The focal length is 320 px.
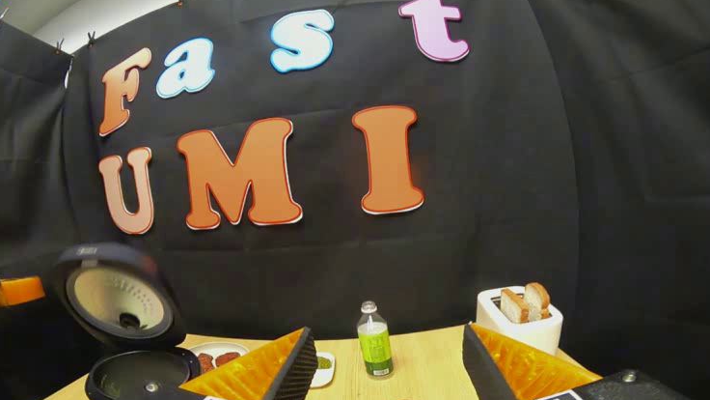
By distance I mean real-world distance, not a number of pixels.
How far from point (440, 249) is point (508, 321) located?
361 millimetres

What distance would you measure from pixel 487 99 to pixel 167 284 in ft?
2.93

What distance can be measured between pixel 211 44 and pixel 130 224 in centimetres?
71.9

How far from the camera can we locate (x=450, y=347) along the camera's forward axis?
25.55 inches

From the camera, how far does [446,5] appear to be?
74.8 centimetres

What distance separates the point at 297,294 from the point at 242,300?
0.18 metres

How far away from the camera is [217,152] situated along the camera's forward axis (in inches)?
31.37

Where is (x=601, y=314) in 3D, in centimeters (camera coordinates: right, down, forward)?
(68.9, 38.3, 61.4)

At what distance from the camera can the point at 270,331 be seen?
0.83 meters

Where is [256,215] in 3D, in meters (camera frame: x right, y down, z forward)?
(-0.268, 0.049, 0.804)

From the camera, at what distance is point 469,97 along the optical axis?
2.500 feet

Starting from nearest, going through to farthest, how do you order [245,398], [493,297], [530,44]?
[245,398]
[493,297]
[530,44]

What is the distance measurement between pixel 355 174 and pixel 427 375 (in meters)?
0.57

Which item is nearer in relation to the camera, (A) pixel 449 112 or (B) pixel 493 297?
(B) pixel 493 297

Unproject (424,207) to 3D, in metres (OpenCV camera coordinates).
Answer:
(0.181, 0.022, 0.785)

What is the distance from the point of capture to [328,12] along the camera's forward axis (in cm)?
76.3

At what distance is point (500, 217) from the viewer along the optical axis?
775 mm

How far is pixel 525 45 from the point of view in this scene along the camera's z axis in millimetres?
737

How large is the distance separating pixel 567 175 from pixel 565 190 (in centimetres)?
5.3

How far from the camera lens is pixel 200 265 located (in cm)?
83.1

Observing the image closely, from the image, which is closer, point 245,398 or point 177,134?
point 245,398

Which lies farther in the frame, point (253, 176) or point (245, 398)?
point (253, 176)

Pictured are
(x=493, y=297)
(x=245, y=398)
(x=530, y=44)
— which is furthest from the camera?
(x=530, y=44)
